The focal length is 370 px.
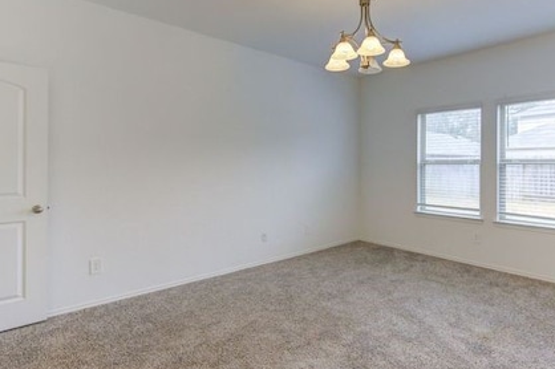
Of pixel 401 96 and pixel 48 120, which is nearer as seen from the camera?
pixel 48 120

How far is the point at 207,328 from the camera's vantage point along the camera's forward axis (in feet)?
9.57

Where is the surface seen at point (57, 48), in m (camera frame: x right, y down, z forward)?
(-1.77, -1.12, 3.16)

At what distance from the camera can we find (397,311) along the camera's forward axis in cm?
306

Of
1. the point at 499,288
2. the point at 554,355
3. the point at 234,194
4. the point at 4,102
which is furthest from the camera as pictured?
the point at 234,194

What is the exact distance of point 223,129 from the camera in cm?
416

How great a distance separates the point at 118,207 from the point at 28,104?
1084mm

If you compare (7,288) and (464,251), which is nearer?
(7,288)

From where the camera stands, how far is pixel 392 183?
5.13 metres

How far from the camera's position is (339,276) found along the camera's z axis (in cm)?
399

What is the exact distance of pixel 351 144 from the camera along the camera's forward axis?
18.0ft

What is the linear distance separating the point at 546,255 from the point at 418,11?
2811mm

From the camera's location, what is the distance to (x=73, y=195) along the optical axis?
330cm

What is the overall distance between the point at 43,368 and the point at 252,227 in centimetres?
237

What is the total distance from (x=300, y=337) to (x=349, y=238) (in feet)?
9.96

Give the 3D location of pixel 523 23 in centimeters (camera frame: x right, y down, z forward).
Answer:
(236, -154, 318)

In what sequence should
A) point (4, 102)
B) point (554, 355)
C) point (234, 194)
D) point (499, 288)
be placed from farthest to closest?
point (234, 194)
point (499, 288)
point (4, 102)
point (554, 355)

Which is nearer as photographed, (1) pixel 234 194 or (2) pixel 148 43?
(2) pixel 148 43

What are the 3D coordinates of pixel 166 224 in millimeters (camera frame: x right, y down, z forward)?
(-1069, 387, 3823)

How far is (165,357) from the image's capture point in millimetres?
2524

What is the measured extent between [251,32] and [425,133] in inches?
103

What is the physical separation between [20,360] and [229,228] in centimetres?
209

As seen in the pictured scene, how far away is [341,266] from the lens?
4.36 meters
